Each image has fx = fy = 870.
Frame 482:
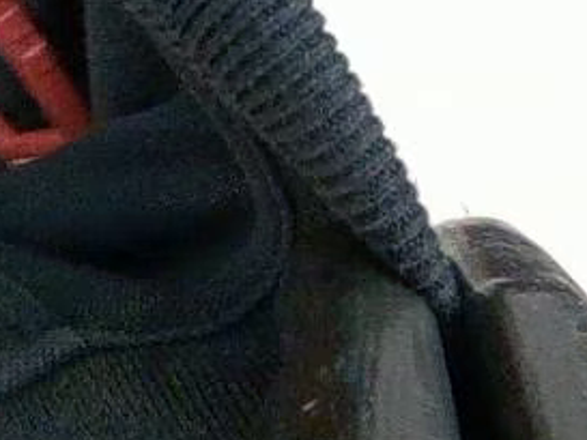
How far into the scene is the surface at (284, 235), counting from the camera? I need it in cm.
9.1 cm.
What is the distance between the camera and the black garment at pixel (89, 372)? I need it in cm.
10.6 cm.
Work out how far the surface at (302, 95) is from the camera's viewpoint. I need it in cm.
6.4 cm.
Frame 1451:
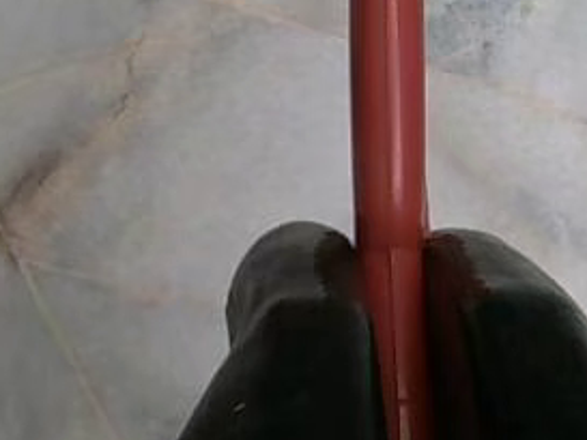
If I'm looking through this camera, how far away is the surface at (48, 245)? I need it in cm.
63.5 cm.
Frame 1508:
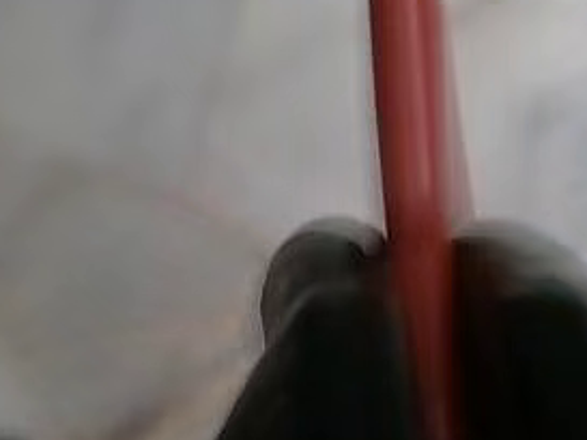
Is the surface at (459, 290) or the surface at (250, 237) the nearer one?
The surface at (459, 290).
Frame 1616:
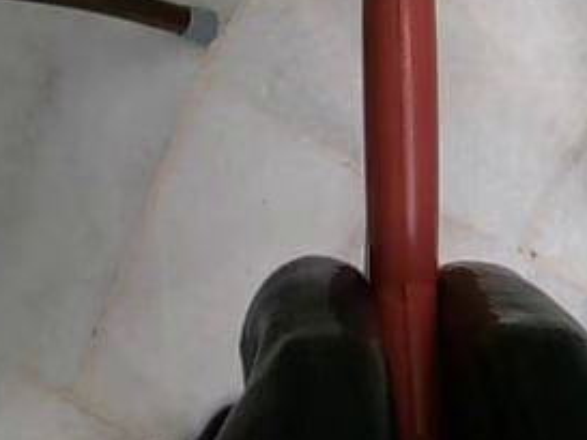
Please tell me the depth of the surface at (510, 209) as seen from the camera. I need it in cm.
63.5 cm.
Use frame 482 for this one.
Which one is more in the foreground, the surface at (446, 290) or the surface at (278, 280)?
The surface at (446, 290).
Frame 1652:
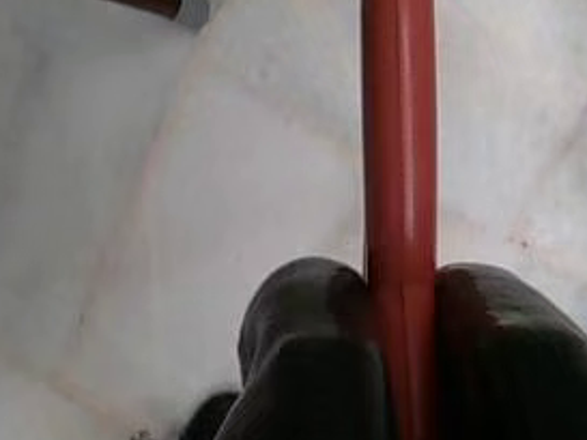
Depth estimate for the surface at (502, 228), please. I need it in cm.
63.2 cm.
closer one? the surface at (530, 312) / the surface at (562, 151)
The surface at (530, 312).
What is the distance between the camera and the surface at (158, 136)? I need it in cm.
62.4 cm.
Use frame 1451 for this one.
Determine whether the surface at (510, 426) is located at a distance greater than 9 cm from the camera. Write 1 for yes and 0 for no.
0
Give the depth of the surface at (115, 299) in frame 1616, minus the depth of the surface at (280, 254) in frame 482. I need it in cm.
53.5 cm.
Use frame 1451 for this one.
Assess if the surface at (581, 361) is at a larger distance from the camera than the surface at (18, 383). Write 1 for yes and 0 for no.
0
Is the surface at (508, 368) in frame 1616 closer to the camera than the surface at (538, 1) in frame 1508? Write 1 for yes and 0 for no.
1
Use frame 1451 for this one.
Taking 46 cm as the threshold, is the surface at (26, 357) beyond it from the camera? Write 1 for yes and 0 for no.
1
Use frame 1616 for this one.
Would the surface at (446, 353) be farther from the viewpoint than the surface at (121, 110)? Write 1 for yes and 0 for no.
0
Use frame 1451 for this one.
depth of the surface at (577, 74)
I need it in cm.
66.5 cm.
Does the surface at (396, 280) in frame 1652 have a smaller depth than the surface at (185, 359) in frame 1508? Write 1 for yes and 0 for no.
1
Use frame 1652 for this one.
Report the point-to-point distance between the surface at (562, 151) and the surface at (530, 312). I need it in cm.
58.5 cm.
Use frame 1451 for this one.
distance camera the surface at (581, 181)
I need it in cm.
65.0 cm.
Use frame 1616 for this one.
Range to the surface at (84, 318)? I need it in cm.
62.4 cm.
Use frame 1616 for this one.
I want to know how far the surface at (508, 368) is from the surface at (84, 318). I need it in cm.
58.2 cm.
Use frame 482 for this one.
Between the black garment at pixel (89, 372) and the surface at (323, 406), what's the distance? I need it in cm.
5.3 cm.
